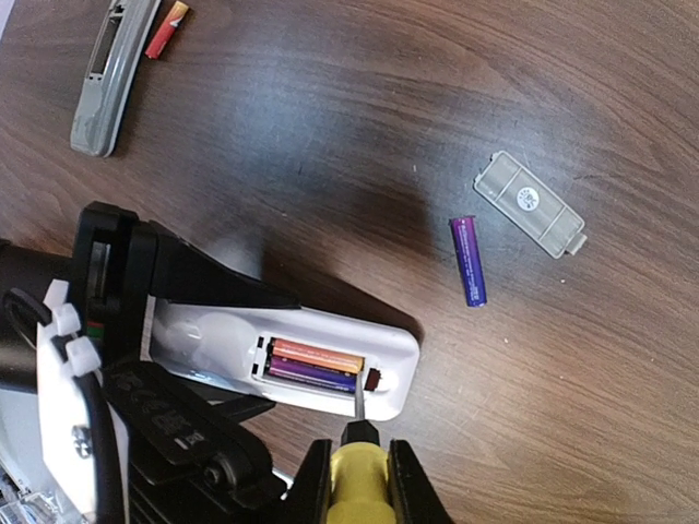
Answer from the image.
### Give an estimate of the distance between pixel x=342, y=238 and pixel x=425, y=350. Give it in cm.
7.3 cm.

### Please estimate how far pixel x=393, y=143 lies from pixel x=428, y=421. Give it in cm.
15.2 cm.

### Which is closest to the camera between pixel x=342, y=238 and pixel x=95, y=261?
Pixel x=95, y=261.

### Estimate how far from the lens pixel x=425, y=350 is. Give it in cm.
18.9 cm.

### Estimate the distance from the camera to pixel x=217, y=180. Give it in cm.
20.6 cm.

### Guess how far pixel x=109, y=302 is from the lens. Give it in cm.
10.2 cm.

